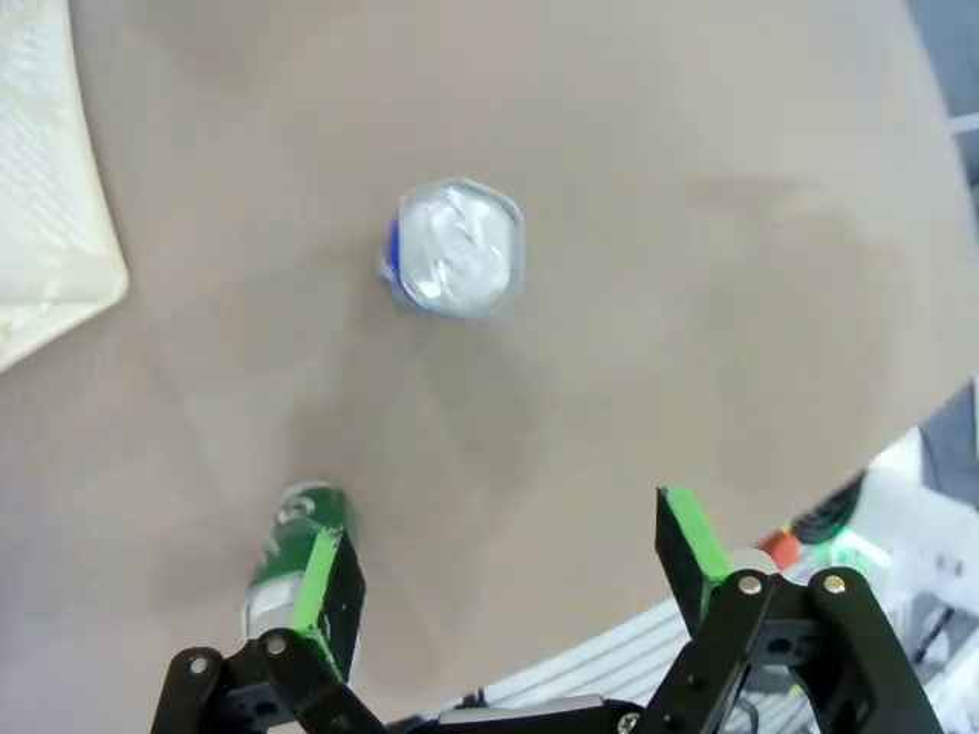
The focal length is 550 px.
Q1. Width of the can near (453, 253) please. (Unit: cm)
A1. Roughly 5.4 cm

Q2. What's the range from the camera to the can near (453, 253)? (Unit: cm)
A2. Roughly 20.5 cm

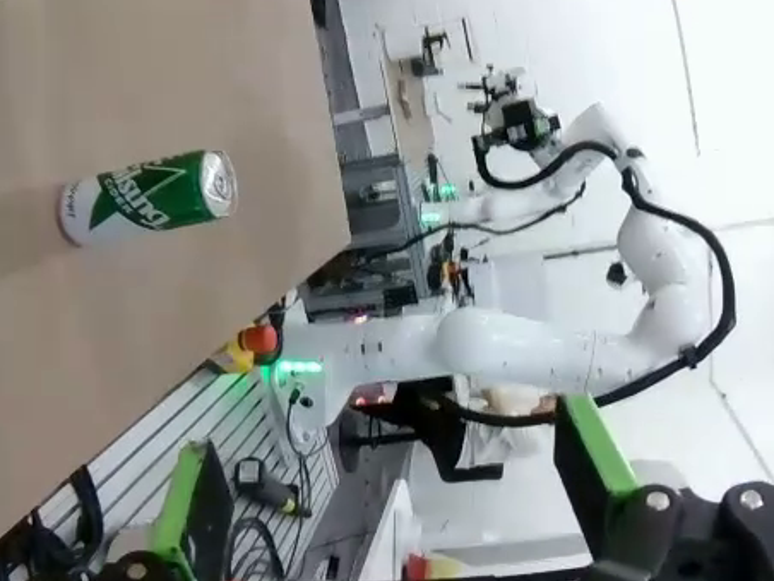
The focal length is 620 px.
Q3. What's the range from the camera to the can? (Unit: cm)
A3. Roughly 40.2 cm

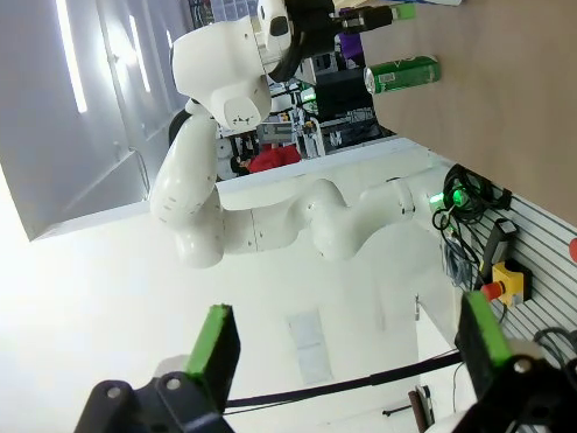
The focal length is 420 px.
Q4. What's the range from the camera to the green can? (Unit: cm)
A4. Roughly 71.2 cm

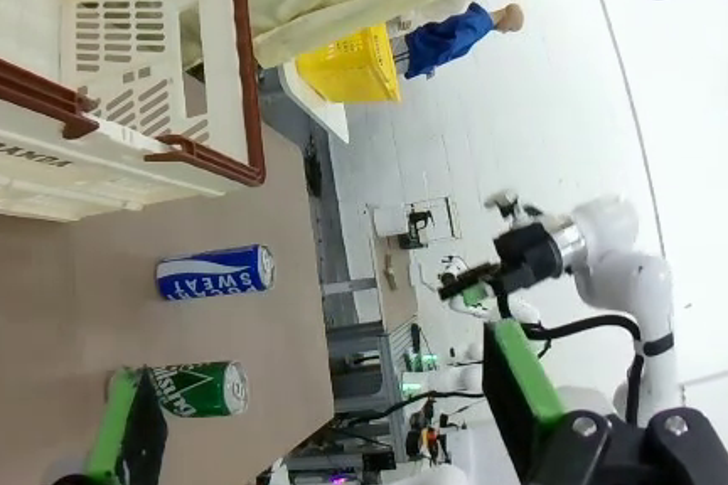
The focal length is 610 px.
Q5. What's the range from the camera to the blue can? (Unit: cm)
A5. Roughly 66.8 cm

